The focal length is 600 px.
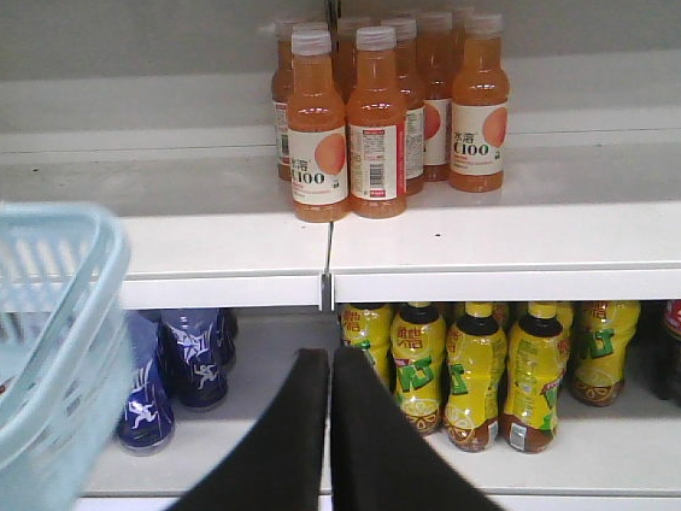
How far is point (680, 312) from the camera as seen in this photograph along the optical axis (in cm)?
75.3

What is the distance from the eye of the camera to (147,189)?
2.543 ft

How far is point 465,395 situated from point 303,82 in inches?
15.97

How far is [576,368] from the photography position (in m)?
0.80

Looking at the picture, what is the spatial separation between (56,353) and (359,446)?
9.01 inches

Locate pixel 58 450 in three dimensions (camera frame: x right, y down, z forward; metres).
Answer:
(-0.125, 0.086, 0.266)

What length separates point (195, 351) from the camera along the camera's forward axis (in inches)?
31.46

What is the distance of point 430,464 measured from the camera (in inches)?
3.07

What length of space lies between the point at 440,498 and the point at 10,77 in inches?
37.52

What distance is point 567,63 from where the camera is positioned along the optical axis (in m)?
0.81

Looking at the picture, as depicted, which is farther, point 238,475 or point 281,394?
point 281,394

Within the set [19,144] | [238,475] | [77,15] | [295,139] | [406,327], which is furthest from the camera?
[19,144]

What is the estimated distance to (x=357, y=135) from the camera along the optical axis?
0.62m

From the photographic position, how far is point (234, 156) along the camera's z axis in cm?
87.0

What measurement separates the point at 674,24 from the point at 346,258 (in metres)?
0.56

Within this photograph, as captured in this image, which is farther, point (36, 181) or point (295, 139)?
point (36, 181)

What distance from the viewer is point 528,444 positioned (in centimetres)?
73.1

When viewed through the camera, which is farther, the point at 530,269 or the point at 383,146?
the point at 383,146

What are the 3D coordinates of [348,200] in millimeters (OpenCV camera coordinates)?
(9, -62, 674)

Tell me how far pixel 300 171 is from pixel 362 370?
54.9 centimetres

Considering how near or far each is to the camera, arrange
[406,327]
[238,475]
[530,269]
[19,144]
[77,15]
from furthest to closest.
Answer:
[19,144] > [77,15] > [406,327] > [530,269] > [238,475]

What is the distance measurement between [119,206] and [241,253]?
0.702 feet

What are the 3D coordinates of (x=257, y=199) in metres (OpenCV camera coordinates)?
(-0.103, -0.069, 0.732)
